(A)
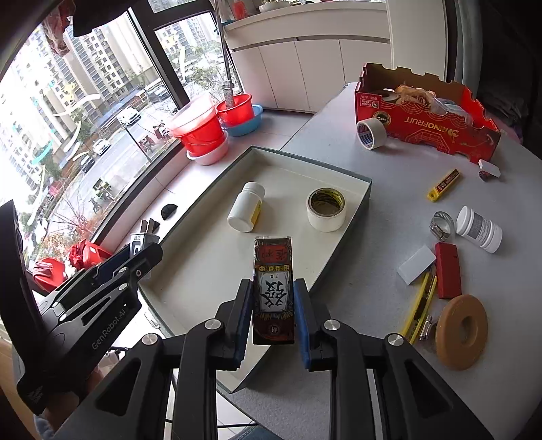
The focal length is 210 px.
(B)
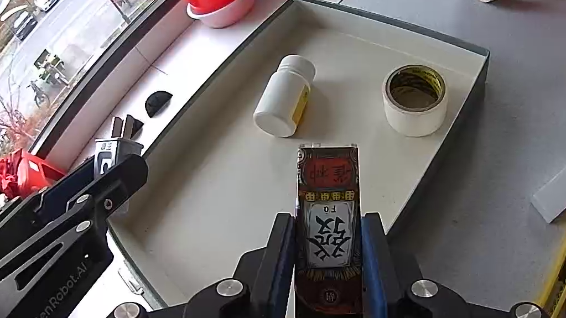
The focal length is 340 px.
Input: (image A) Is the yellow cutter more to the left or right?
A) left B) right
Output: B) right
